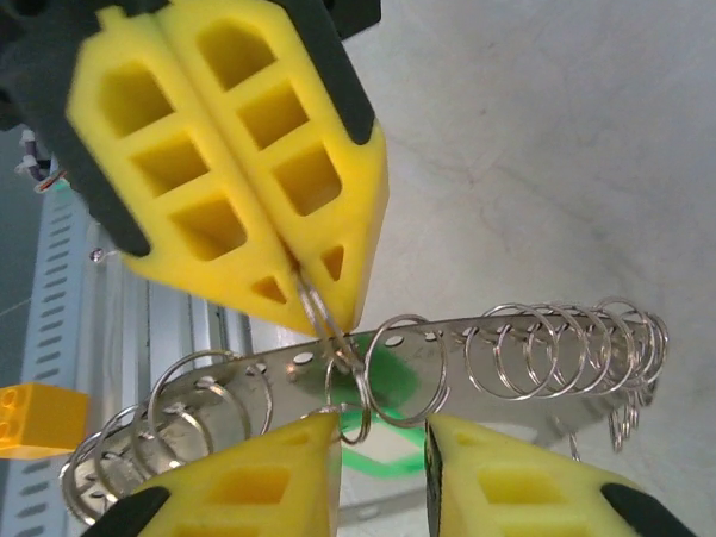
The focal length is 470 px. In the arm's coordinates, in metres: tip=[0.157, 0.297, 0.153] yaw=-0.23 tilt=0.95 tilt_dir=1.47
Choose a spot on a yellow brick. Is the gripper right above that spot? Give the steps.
Yellow brick: at (43, 418)
Going straight down, the gripper lands at: (438, 475)
Offset right in the picture ≈ -0.201 m
Offset up in the picture ≈ 0.028 m
Picture right, in the arm's axes = (cos(yaw), sin(yaw)) = (cos(-0.23), sin(-0.23)) = (0.974, -0.228)
Picture up, in the arm's axes = (-sin(yaw), cos(yaw)) = (0.228, 0.974)
Move = offset right × picture right + offset up × picture up = -0.201 × (0.974, -0.228) + 0.028 × (0.228, 0.974) = (-0.189, 0.073) m
Target = tip + move = (0.157, 0.297) + (-0.189, 0.073) = (-0.032, 0.370) m
Length of the move = √((-0.189)² + 0.073²) = 0.203 m
Lined up (within 0.02 m)? 0.203 ≥ 0.02, so no
